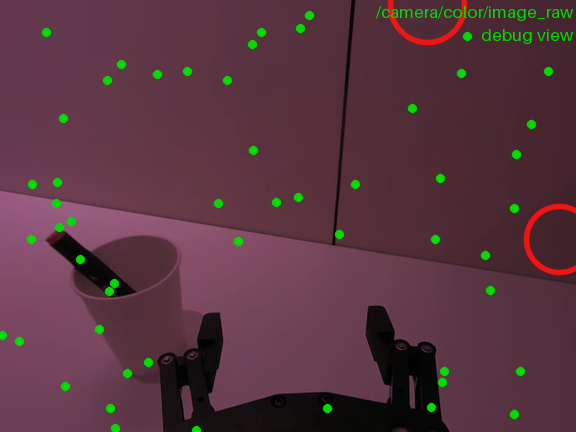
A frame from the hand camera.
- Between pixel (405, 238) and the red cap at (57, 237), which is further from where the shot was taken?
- Pixel (405, 238)
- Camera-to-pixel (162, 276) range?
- ~35.3 cm
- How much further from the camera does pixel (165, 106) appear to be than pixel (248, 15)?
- ~9.0 cm
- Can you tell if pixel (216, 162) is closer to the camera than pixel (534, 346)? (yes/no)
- No
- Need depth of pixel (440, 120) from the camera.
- ~38.9 cm
